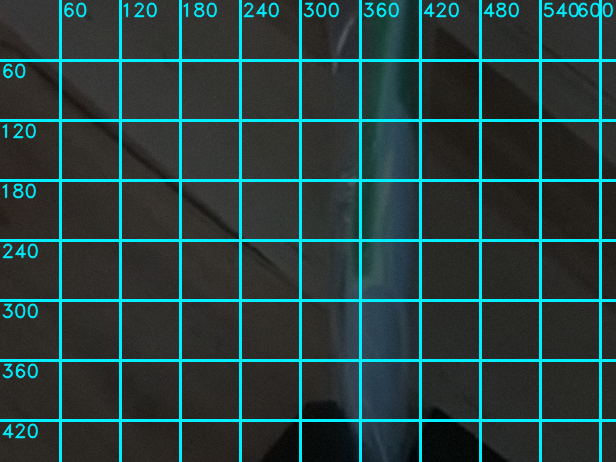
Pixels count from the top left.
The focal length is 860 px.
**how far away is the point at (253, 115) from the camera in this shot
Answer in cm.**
Measured from the camera, the point at (253, 115) is 11.5 cm away.

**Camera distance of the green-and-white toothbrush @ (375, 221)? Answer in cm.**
Seen from the camera, the green-and-white toothbrush @ (375, 221) lies at a depth of 10.3 cm.

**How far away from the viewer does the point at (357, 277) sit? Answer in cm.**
The point at (357, 277) lies at roughly 9.9 cm from the camera.

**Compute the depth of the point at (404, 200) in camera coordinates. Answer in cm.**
The point at (404, 200) is at a depth of 10.6 cm.

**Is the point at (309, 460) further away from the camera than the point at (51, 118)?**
No.

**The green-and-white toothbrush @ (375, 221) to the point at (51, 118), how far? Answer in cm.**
As the crow flies, the green-and-white toothbrush @ (375, 221) to the point at (51, 118) is 4.6 cm.

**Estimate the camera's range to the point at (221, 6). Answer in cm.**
The point at (221, 6) is at a depth of 12.1 cm.

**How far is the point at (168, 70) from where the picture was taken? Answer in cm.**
The range from the camera to the point at (168, 70) is 11.8 cm.

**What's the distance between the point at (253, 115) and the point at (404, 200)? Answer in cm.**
The point at (253, 115) and the point at (404, 200) sit about 2.4 cm from each other.

